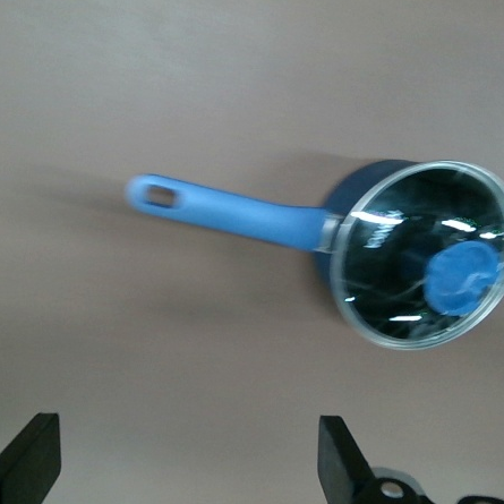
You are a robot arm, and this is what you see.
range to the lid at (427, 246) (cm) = 35.5
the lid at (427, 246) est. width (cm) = 17.2
